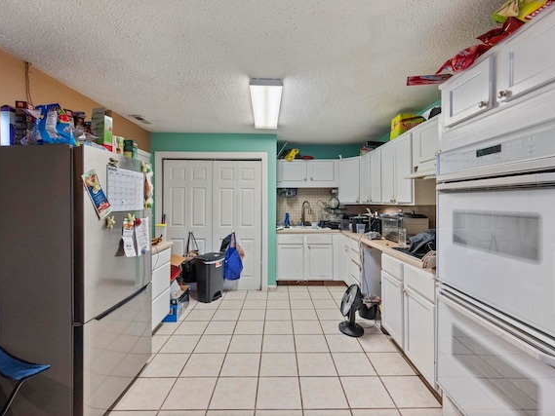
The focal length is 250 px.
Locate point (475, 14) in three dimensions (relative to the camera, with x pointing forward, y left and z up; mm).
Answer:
(1342, -1072, 1052)

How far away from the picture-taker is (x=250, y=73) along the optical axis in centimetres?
197

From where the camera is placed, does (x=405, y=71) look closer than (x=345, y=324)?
Yes

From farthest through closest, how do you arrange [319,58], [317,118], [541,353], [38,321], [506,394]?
[317,118], [319,58], [38,321], [506,394], [541,353]

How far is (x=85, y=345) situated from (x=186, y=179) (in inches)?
108

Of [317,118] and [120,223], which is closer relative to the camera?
[120,223]

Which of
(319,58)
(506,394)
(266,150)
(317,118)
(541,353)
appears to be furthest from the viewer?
(266,150)

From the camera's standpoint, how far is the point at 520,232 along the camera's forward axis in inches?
38.9

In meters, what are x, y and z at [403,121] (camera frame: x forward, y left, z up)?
(2.67, -1.36, 0.94)

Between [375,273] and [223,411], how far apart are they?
2.20 meters

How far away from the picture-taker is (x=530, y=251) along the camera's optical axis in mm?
951

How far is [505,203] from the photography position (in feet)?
3.46

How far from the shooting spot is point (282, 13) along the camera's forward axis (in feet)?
4.40

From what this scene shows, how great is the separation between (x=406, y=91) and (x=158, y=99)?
2.38 m

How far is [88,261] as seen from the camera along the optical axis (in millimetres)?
1330

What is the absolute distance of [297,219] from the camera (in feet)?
14.9

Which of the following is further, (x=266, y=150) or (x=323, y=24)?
(x=266, y=150)

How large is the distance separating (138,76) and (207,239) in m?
2.34

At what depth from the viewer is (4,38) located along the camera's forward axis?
5.06ft

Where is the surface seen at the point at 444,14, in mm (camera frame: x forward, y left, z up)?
(1348, -906, 1055)

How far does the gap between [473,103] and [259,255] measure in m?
3.12

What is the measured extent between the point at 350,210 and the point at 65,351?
4074 mm

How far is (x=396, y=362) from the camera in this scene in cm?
202
